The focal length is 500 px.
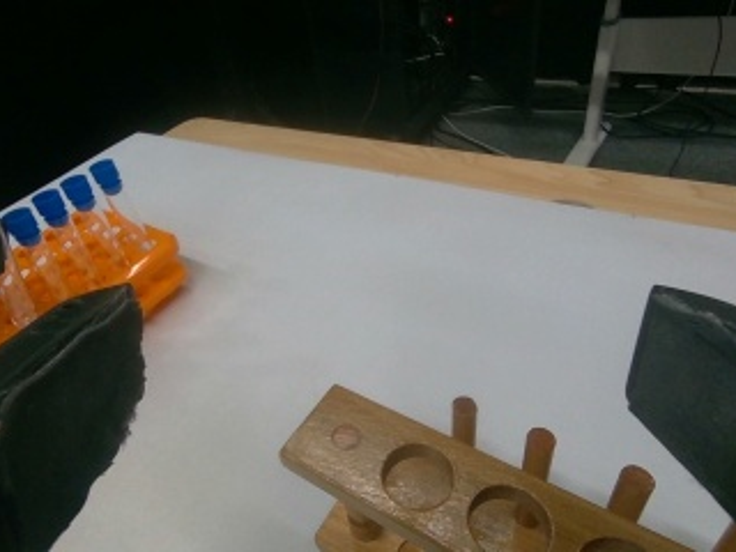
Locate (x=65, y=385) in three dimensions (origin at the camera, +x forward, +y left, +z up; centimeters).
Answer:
(6.2, 3.9, -1.4)

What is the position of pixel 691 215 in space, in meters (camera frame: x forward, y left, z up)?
(0.411, -0.254, 0.048)

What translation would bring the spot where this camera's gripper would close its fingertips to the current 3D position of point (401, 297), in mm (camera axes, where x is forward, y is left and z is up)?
(236, -22, -9)

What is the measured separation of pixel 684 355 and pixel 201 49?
5.772 ft

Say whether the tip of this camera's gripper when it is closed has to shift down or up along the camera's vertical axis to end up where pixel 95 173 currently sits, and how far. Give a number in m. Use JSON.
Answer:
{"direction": "up", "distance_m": 0.071}

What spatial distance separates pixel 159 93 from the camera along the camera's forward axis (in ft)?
4.76

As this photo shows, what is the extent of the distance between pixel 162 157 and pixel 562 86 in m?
1.97

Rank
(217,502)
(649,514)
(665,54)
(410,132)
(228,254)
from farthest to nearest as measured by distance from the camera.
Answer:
(410,132) > (665,54) > (228,254) > (217,502) > (649,514)

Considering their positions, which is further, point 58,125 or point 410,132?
point 410,132

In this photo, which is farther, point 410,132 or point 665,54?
point 410,132

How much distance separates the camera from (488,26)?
73.45 inches

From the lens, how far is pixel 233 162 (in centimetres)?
54.8

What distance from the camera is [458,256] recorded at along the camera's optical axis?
37.6 cm

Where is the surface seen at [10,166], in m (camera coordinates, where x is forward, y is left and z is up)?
(1.103, 0.836, 0.256)

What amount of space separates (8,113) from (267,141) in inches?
33.76

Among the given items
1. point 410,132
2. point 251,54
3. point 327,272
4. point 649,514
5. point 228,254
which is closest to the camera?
point 649,514

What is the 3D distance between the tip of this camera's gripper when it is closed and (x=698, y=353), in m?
0.06

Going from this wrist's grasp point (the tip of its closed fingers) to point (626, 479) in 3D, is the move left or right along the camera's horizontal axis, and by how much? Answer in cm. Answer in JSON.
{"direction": "right", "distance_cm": 8.2}

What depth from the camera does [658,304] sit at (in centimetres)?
8.1

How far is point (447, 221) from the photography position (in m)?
0.41

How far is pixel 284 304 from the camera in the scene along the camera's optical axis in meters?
0.36

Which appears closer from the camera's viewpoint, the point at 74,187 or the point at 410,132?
the point at 74,187

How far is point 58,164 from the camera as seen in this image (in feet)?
3.97

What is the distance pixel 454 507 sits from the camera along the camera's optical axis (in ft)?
0.49

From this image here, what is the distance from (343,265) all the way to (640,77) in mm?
2005

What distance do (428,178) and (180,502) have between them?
1.211 ft

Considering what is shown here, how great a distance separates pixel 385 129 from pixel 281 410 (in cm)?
154.4
